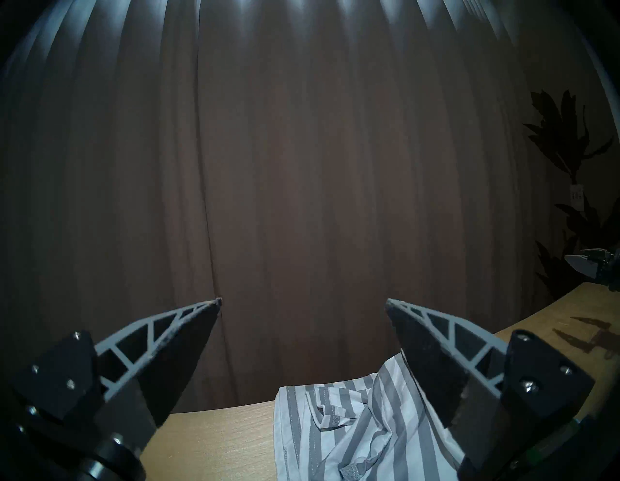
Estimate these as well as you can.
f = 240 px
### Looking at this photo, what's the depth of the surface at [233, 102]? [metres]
Roughly 0.802 metres

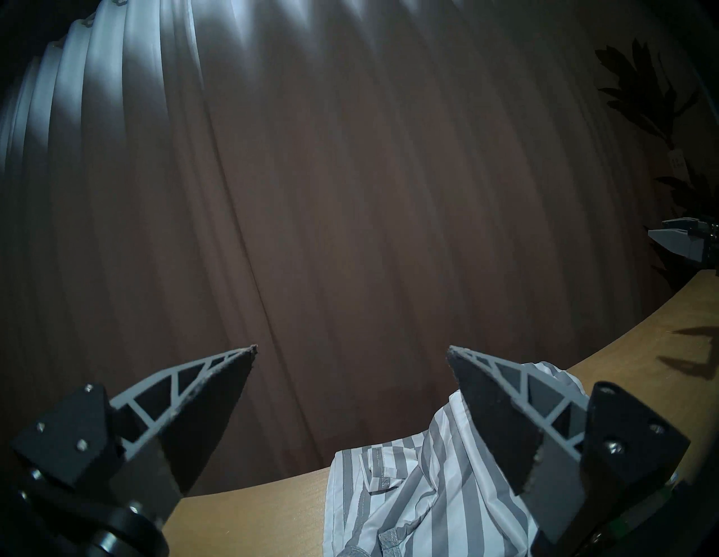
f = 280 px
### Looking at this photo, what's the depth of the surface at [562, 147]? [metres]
Roughly 0.912 metres

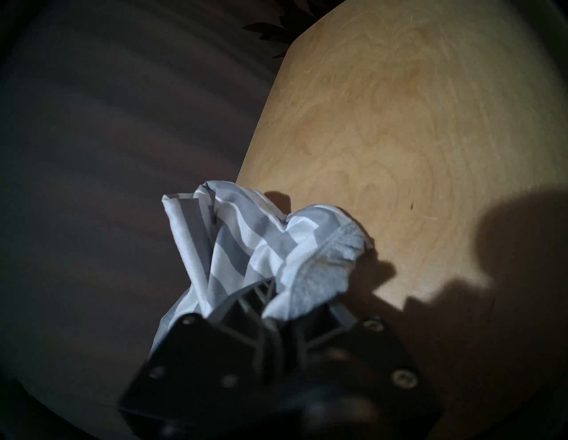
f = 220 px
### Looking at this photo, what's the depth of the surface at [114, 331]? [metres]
Roughly 0.611 metres

